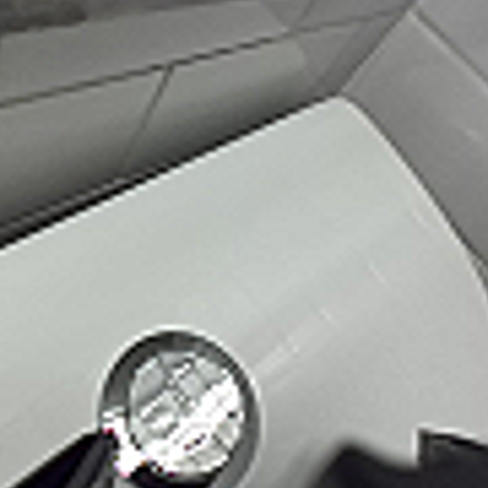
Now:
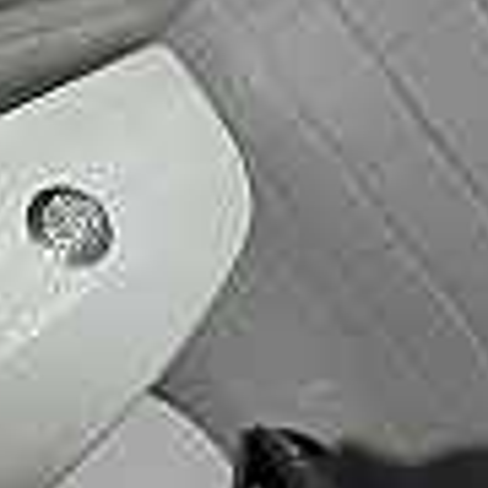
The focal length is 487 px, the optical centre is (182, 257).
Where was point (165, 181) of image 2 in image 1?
[351, 313]
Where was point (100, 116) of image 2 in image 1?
[246, 205]
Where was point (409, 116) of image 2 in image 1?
out of view
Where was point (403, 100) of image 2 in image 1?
out of view
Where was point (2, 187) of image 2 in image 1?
[67, 332]
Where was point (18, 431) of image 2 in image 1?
out of view
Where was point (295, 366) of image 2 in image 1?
out of view
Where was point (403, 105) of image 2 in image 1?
out of view
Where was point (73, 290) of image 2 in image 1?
out of view
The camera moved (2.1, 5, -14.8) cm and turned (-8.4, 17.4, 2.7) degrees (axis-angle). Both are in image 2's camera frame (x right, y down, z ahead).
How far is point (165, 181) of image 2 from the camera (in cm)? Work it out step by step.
Same point in image 1: (351, 313)
Lens distortion: small
Without the rotation = (351, 313) rotated by (8.4, -17.4, -2.7) degrees = (197, 236)
Shift in y = 236 − 181 = 55 px
Pixels from centre = 236 − 257 = -21 px
Depth = (focal length × move down − pixels from centre × move ahead) ÷ shift = (487 × 5 − (-21) × (-14.8)) ÷ 55 = (2435 − 310.8) ÷ 55 = 2124.2 ÷ 55 = 38.6 cm
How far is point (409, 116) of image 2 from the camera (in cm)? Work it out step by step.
Same point in image 1: out of view, so can't triangulate
Estimated depth ≈ 42.2 cm
